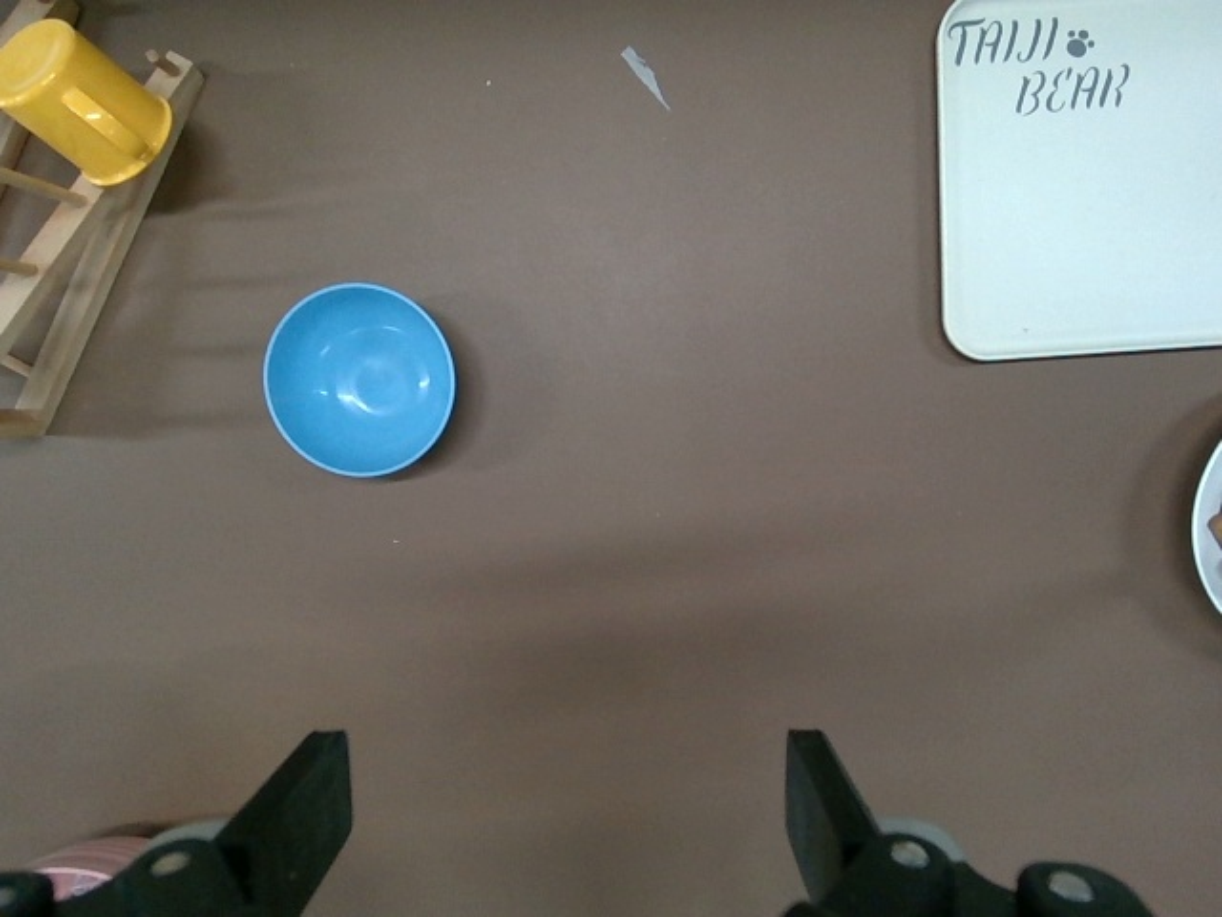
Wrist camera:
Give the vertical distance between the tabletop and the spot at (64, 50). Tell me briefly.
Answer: Its height is 0.104 metres.
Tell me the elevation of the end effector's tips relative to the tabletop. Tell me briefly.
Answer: The drop is 0.407 metres.
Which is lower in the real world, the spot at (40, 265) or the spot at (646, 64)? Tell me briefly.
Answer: The spot at (646, 64) is lower.
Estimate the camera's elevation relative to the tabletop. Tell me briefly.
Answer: It's 0.564 metres up.
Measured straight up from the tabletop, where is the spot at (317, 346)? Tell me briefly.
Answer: Its height is 0.026 metres.
